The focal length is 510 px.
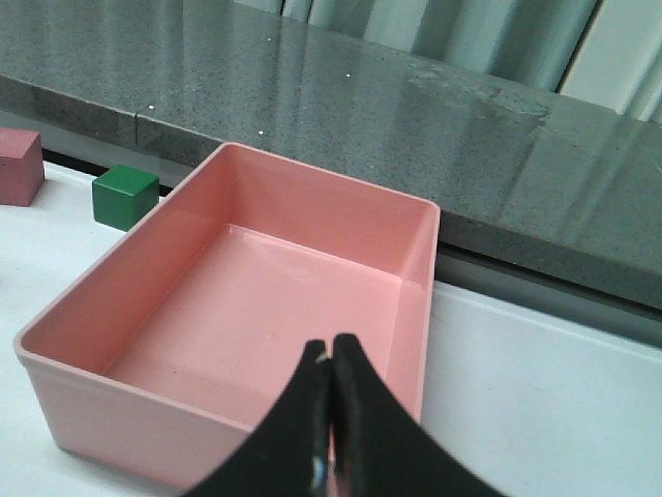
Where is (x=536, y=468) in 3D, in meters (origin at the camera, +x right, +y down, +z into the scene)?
(0.169, 0.188, 0.417)

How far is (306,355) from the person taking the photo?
10.3cm

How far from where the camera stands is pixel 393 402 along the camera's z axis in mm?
85

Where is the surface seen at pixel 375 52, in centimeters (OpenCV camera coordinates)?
(9.7, -36.8, 102.4)

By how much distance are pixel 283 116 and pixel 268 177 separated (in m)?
0.141

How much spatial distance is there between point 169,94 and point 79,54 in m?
0.147

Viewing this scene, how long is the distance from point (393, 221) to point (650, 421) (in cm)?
30.9

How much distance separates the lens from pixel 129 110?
56.8 cm

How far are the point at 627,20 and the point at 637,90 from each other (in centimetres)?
13.8

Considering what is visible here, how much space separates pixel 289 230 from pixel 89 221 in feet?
0.703

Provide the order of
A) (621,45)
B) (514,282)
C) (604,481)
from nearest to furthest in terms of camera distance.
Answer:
(604,481)
(514,282)
(621,45)

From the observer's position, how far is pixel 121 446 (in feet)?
1.058

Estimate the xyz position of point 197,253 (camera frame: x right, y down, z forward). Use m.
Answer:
(-0.134, 0.017, 0.523)

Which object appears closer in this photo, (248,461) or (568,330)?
(248,461)

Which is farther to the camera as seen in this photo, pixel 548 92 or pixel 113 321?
pixel 548 92

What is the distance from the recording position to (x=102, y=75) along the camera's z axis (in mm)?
629

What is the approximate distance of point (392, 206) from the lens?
1.750 feet

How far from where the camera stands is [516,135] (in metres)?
0.800

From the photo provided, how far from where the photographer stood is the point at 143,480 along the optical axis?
13.44 inches

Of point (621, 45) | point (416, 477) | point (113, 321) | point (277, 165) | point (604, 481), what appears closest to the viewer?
point (416, 477)

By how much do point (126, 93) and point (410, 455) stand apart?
0.617m

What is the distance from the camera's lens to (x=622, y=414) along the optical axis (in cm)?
48.5
